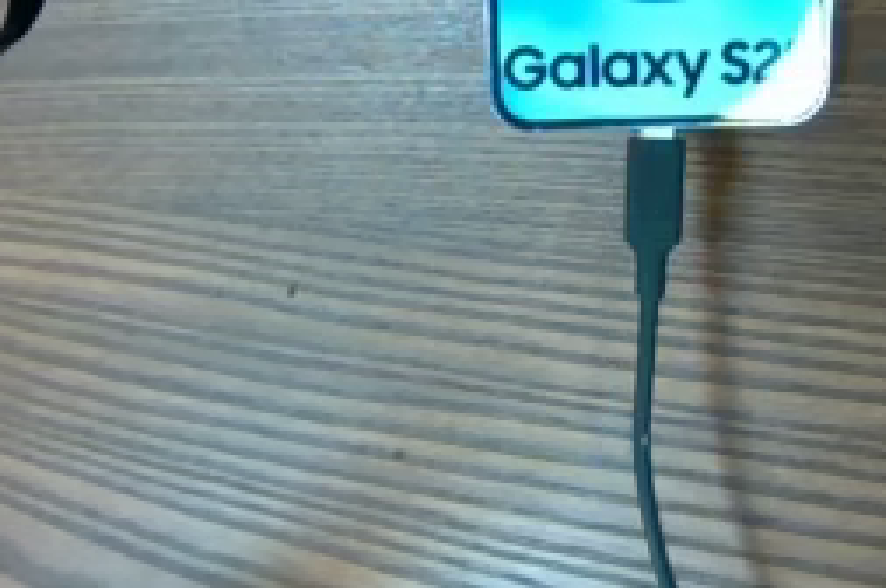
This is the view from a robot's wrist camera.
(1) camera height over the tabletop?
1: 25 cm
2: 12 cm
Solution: 1
